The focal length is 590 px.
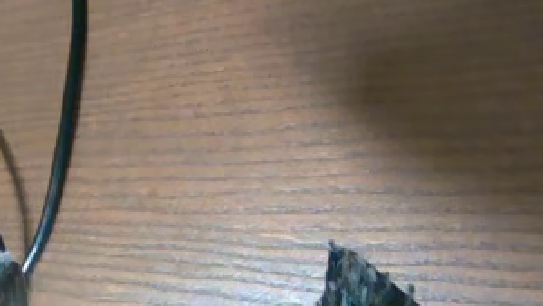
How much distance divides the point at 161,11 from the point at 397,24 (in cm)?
8.1

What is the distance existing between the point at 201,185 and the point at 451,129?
79 millimetres

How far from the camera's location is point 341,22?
0.622 feet

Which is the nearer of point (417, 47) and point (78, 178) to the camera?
point (417, 47)

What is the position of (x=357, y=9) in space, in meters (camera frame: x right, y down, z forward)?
(0.026, -0.045, 0.188)

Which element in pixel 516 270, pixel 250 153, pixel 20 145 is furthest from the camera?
pixel 20 145

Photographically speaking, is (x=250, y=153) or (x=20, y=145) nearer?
(x=250, y=153)

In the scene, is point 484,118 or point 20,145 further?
point 20,145

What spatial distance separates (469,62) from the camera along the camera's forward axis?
179 millimetres

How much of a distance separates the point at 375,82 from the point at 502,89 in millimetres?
34

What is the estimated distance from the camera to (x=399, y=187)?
0.599ft

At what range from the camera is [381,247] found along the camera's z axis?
18.3 centimetres

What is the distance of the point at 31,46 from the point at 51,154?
46 millimetres

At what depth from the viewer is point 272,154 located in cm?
19.4

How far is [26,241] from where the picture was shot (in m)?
0.219

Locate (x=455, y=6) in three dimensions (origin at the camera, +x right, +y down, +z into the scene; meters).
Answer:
(0.052, -0.043, 0.181)

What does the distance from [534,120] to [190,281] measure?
113 millimetres

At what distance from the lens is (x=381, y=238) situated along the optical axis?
183 millimetres

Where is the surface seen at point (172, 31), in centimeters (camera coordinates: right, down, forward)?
(-3.5, -4.3, 20.6)

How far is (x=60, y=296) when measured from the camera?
0.697 ft

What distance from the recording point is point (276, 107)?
0.637ft

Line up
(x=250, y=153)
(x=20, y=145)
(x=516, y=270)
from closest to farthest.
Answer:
(x=516, y=270)
(x=250, y=153)
(x=20, y=145)

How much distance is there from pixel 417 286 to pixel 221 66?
0.091m
